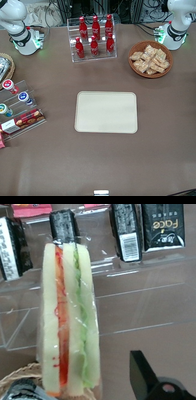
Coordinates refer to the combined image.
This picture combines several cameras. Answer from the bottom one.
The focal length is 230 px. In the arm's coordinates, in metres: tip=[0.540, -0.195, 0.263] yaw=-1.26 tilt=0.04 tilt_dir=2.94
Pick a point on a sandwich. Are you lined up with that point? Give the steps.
Sandwich: pixel (67, 315)
Going straight down, the gripper lands at: (69, 325)
Gap right in the picture ≈ -0.002 m
Gap up in the picture ≈ 0.006 m
Picture right, in the arm's axes = (cos(yaw), sin(yaw)) = (cos(-1.26), sin(-1.26)) = (0.306, -0.952)
Picture up, in the arm's axes = (-sin(yaw), cos(yaw)) = (0.952, 0.306)
Move = gap right × picture right + gap up × picture up = -0.002 × (0.306, -0.952) + 0.006 × (0.952, 0.306) = (0.005, 0.004) m
Goal = tip + move = (0.540, -0.195) + (0.005, 0.004) = (0.545, -0.191) m
Length of the move = √(0.005² + 0.004²) = 0.006 m
Lined up (within 0.02 m)? 0.006 < 0.02, so yes
